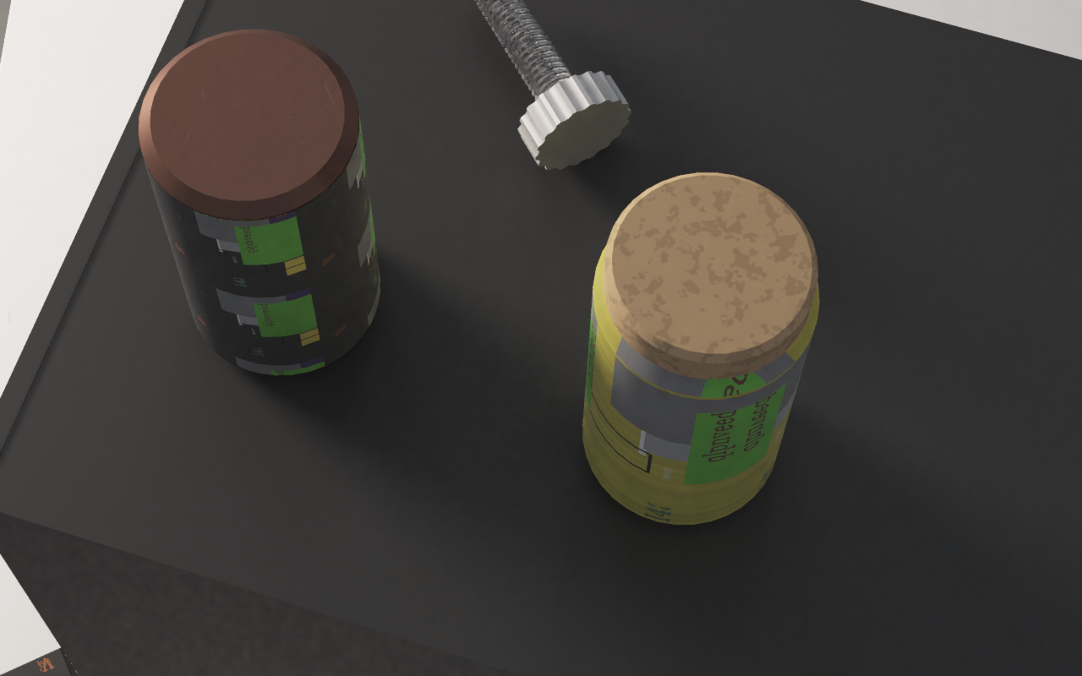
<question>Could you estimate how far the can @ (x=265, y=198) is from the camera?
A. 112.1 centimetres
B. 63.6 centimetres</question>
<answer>B</answer>
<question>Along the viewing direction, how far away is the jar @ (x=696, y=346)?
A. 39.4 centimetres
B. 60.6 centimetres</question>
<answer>B</answer>
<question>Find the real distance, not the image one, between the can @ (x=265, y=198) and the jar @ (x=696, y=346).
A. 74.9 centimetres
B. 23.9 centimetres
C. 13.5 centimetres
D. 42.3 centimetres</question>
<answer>C</answer>
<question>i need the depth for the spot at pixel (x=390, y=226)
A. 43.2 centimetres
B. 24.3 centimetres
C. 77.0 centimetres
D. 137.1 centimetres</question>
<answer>C</answer>
